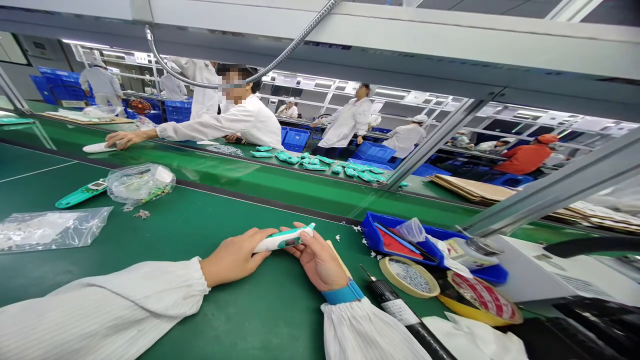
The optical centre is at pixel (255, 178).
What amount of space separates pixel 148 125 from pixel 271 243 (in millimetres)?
1022

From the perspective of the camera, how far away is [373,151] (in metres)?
2.86

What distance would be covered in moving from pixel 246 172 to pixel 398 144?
3431 millimetres

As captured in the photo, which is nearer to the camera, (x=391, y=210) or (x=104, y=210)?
(x=104, y=210)

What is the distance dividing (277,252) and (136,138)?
0.75m

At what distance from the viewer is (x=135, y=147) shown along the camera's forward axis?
0.72 m

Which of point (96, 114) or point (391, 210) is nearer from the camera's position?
point (391, 210)

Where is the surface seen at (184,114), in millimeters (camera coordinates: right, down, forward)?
(-1318, -1560, 2911)

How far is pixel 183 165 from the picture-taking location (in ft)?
2.74

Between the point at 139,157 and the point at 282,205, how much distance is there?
0.66 meters

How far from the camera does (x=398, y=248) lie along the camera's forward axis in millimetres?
318

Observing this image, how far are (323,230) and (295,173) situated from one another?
0.59 meters

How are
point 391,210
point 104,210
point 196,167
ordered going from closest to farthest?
1. point 104,210
2. point 391,210
3. point 196,167

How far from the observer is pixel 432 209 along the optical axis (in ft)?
2.17

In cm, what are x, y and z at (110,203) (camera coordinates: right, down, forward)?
(-33.6, 7.9, 36.4)

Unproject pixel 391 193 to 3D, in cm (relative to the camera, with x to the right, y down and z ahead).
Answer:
(61.8, 9.5, 71.9)

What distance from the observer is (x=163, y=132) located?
677 millimetres

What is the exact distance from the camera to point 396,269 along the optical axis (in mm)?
319

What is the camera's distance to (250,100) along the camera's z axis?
0.89 metres

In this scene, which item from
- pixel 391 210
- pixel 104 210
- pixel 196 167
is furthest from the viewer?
pixel 196 167

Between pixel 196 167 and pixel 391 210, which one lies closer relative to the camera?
pixel 391 210

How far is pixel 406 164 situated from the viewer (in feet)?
2.03

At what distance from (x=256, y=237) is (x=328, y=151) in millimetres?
2523
